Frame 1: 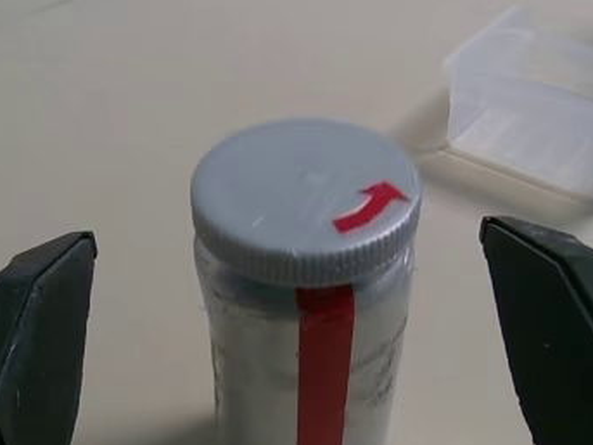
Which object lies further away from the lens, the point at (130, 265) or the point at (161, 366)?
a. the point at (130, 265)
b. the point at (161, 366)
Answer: a
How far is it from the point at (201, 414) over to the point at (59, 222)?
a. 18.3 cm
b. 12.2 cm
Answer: b
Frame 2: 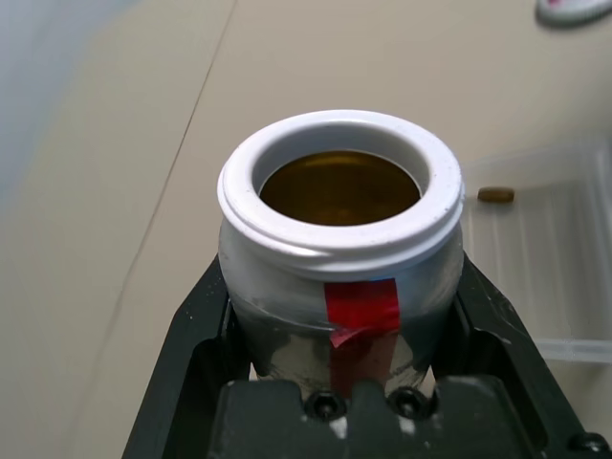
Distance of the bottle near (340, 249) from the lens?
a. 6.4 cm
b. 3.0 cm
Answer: a
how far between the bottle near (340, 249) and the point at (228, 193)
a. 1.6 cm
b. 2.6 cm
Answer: b
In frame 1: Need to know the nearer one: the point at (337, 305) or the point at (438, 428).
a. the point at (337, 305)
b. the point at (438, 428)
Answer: a
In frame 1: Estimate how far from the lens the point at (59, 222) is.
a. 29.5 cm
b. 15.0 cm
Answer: a
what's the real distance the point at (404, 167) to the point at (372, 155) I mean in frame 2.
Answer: 0.9 cm.
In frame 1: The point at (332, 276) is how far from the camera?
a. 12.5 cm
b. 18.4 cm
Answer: a
